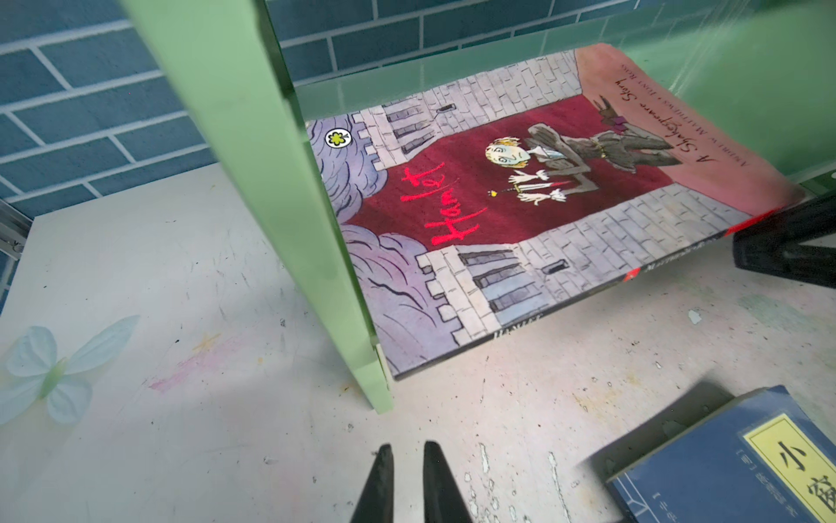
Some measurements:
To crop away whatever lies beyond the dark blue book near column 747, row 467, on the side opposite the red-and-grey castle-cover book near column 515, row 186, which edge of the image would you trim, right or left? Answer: Right
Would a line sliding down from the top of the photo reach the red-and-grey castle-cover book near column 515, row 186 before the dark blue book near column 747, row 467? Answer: Yes
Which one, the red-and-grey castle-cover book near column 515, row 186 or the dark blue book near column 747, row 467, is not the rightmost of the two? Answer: The red-and-grey castle-cover book
